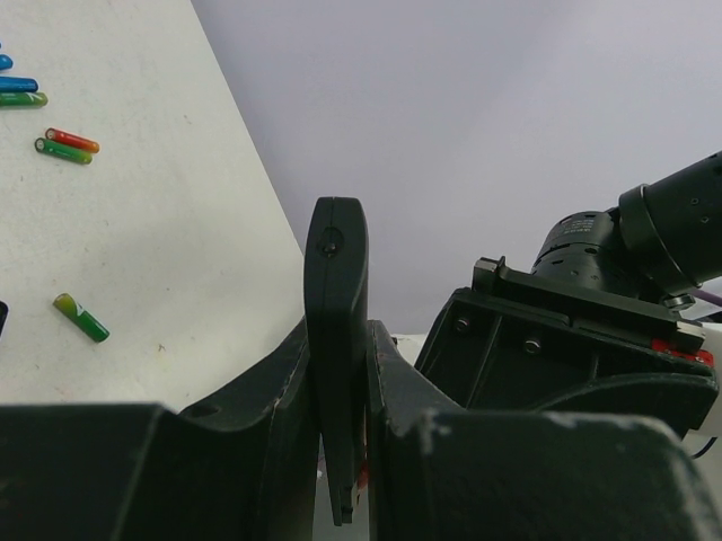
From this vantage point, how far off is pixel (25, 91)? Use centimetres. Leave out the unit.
32.9
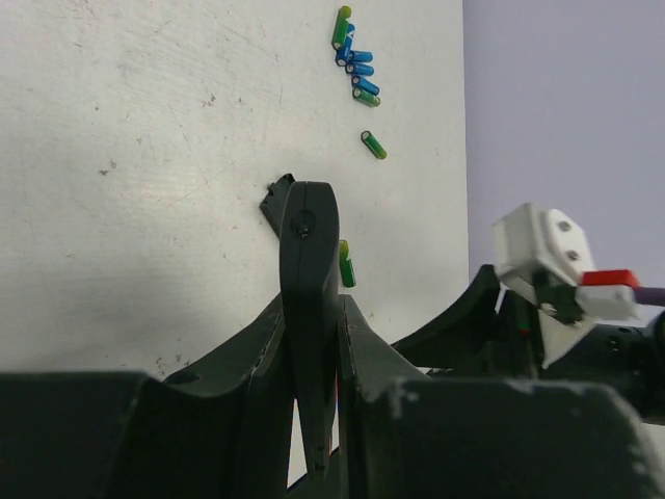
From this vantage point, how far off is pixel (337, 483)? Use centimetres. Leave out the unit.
35.1
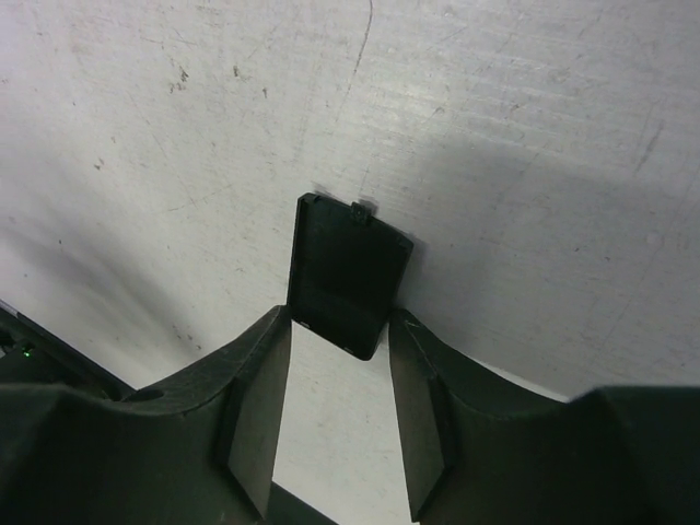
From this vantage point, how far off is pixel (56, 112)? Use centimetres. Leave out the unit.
19.0
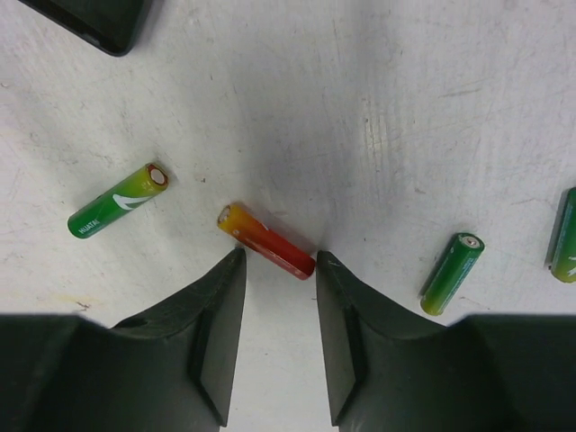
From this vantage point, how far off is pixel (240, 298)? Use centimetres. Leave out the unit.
13.0
